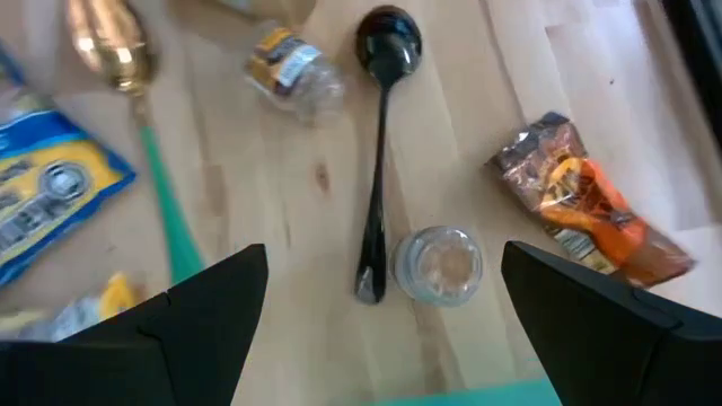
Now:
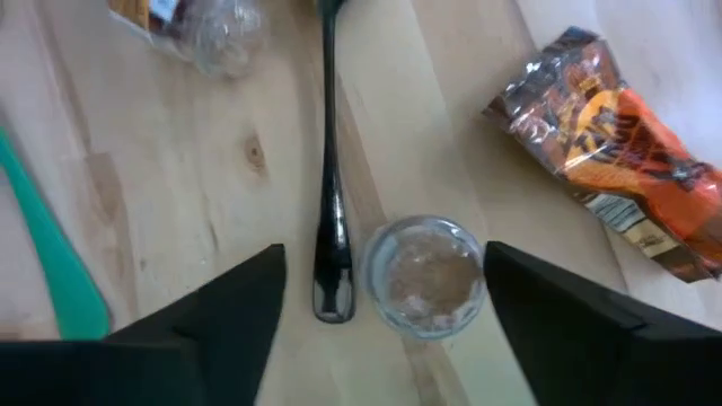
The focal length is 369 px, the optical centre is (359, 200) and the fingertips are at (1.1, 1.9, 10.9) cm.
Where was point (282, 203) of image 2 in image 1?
[339, 214]
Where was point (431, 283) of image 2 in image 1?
[447, 266]
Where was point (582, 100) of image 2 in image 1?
[555, 163]
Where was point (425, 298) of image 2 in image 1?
[445, 275]
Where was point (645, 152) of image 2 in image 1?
[595, 202]
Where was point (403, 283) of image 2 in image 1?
[430, 264]
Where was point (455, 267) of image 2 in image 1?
[463, 258]
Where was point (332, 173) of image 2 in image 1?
[377, 195]
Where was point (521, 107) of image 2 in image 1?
[512, 163]
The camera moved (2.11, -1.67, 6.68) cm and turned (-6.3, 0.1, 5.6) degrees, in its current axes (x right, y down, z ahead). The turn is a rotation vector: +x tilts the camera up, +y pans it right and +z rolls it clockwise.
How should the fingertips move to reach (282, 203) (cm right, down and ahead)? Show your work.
Match in image 1: (339, 214)
Lens distortion: small
With the camera's turn undone = (339, 214) rotated by (6.3, -0.1, -5.6) degrees = (338, 175)
Shift in x = 338 - 282 = 56 px
Pixels from centre = 338 - 359 = -21 px
Depth = (focal length * move right - pixels from centre * move ahead) / shift = (369 * 2.11 - (-21) * 6.68) / 56 = (778.59 - (-140.28)) / 56 = 918.87 / 56 = 16.4 cm
Right of the camera = (x - centre x) * depth / focal length = (282 - 359) * 16.4 / 369 = -3.4 cm
Down from the camera = (y - centre y) * depth / focal length = (203 - 200) * 16.4 / 369 = 0.1 cm
Offset = (right, down, depth) - fingertips = (-3.4, 0.1, 16.4) - (1.1, 1.9, 10.9) = (-4.5, -1.8, 5.5) cm
Would closing now pinch that exact spot? no
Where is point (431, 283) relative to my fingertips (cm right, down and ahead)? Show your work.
Match in image 1: (447, 266)
Lens distortion: small
With the camera's turn undone = (447, 266) rotated by (6.3, -0.1, -5.6) degrees = (449, 216)
Shift in y = 216 - 283 = -67 px
Pixels from centre = 216 - 200 = 16 px
Depth = (focal length * move down - pixels from centre * move ahead) / shift = (369 * (-1.67) - 16 * 6.68) / (-67) = (-616.23 - 106.88) / (-67) = -723.11 / (-67) = 10.8 cm
Right of the camera = (x - centre x) * depth / focal length = (431 - 359) * 10.8 / 369 = 2.1 cm
Down from the camera = (y - centre y) * depth / focal length = (283 - 200) * 10.8 / 369 = 2.4 cm
Offset = (right, down, depth) - fingertips = (2.1, 2.4, 10.8) - (1.1, 1.9, 10.9) = (1.0, 0.5, -0.1) cm
Would closing now pinch that exact spot? yes
